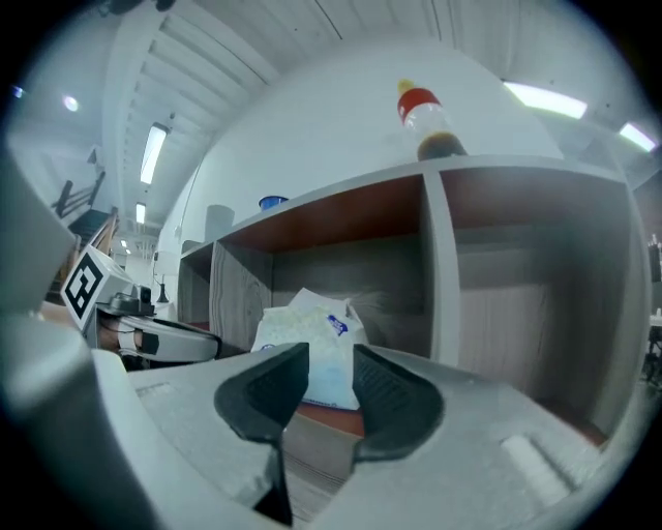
[request] is the spot at (305, 350) nearer to camera compared to the spot at (355, 162)
[reply] Yes
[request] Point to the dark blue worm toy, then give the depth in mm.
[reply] Not found
[request] Give a pixel on the pack, and its distance along the optical axis in mm.
[reply] (309, 330), 153 mm
